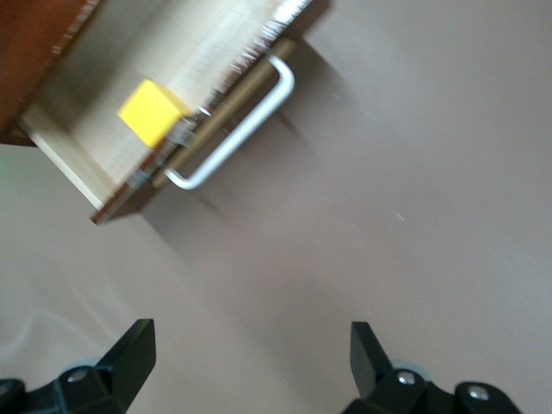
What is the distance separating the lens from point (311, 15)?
312 millimetres

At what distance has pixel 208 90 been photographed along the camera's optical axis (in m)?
0.37

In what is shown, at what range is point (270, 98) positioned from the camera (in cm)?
33.6

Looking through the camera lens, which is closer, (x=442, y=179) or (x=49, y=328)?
(x=442, y=179)

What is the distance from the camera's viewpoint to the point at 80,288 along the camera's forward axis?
565 millimetres

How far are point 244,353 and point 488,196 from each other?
1.388ft

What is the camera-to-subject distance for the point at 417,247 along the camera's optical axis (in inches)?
18.27

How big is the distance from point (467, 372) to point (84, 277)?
0.61 m

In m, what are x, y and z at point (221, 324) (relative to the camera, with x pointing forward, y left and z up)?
(0.529, 0.090, -0.185)

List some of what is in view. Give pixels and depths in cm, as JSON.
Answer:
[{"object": "block", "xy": [149, 111], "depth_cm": 33.3}]

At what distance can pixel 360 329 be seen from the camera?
0.14m

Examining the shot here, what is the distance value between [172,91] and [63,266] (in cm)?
39.0

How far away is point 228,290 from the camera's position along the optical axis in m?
0.52

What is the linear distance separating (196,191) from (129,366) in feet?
1.32

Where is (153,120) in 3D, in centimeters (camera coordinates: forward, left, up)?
(33.3, 12.5, 8.8)

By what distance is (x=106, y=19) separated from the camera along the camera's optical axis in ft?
1.23

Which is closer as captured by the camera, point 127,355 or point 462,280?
point 127,355

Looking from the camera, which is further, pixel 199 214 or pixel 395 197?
pixel 199 214
